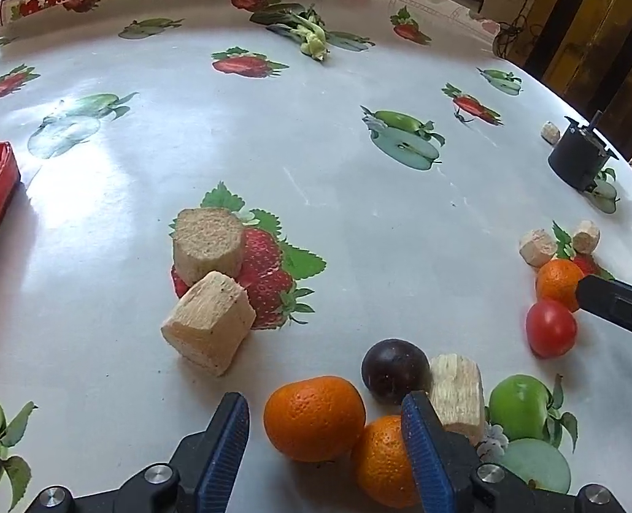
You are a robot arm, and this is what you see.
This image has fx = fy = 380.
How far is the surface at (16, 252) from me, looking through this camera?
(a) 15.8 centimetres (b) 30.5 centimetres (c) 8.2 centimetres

a

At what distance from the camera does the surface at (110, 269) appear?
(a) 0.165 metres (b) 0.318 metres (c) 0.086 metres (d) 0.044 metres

a

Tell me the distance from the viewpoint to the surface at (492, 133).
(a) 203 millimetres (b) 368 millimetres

b

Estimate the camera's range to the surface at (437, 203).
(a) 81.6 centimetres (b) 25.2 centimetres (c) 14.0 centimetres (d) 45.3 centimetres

b

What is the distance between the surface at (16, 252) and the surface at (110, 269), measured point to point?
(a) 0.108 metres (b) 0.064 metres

b

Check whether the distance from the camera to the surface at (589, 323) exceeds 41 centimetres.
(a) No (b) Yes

a

